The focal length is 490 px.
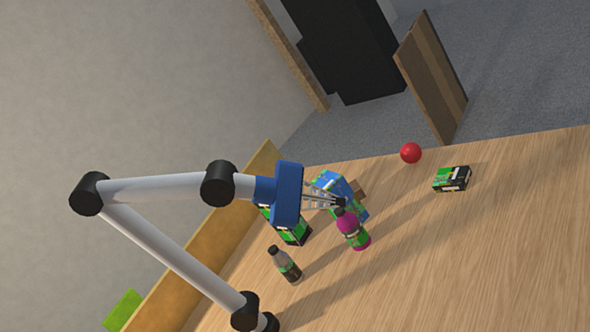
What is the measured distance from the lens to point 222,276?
1.633 metres

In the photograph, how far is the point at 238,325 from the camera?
123.5 cm

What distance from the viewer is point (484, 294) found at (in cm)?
102.6

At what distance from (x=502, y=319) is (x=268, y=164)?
1094 millimetres

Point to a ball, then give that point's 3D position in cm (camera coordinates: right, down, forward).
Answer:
[411, 153], at (34.9, -3.9, 148.2)

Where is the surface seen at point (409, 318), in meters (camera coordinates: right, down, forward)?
(0.252, 0.336, 1.085)

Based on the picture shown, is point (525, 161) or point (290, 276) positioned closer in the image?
point (525, 161)

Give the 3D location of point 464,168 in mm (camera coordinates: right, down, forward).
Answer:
(456, 6, 1326)

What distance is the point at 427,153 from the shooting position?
1522 millimetres

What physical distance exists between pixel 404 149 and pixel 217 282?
684mm

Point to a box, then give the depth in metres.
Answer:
(452, 179), 1.320 metres

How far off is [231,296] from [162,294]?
0.383m

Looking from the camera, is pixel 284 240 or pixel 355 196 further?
pixel 284 240

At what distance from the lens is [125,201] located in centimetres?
104.6

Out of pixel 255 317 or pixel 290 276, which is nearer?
pixel 255 317

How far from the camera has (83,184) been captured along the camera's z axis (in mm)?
1049

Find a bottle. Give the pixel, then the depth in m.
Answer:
[286, 265], 1.349 m

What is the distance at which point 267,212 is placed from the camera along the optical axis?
1475 millimetres

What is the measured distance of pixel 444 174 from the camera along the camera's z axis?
53.21 inches

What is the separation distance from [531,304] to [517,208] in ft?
0.892
